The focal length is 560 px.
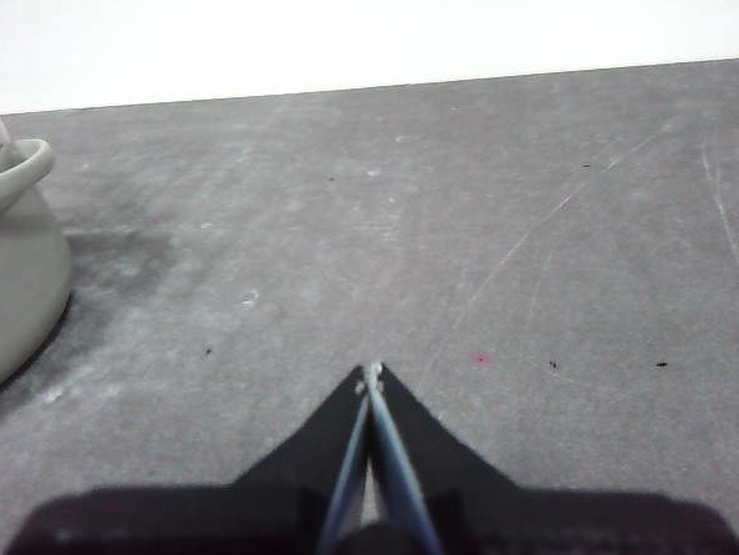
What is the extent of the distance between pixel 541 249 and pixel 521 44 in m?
0.429

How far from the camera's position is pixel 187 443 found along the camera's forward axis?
28.0cm

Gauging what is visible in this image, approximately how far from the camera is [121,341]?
353 millimetres

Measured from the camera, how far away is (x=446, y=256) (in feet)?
1.278

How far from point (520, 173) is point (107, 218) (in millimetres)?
367

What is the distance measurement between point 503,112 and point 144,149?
40.5cm

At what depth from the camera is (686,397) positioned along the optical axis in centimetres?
26.7

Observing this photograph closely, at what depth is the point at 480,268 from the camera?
37.3cm

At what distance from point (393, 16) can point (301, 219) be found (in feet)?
1.267

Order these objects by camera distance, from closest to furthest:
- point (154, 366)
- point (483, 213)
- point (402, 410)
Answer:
point (402, 410), point (154, 366), point (483, 213)

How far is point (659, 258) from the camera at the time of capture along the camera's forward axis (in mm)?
358

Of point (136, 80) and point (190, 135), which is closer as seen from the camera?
point (190, 135)

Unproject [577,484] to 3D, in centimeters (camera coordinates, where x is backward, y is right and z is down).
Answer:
(-23.7, 8.7, 8.7)

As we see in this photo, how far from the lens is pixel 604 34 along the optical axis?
683 millimetres

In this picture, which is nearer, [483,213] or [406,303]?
[406,303]

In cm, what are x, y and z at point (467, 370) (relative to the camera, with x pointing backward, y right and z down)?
(-29.9, 5.2, 4.9)

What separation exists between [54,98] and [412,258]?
0.710 meters

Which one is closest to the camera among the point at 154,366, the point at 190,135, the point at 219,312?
the point at 154,366

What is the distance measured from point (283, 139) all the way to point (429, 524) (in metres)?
0.589

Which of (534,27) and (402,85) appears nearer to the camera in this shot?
(534,27)

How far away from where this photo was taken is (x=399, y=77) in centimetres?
74.8

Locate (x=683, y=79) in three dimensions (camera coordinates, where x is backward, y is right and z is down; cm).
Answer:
(-63.3, 35.5, -22.4)

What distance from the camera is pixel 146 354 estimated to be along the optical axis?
0.340 m
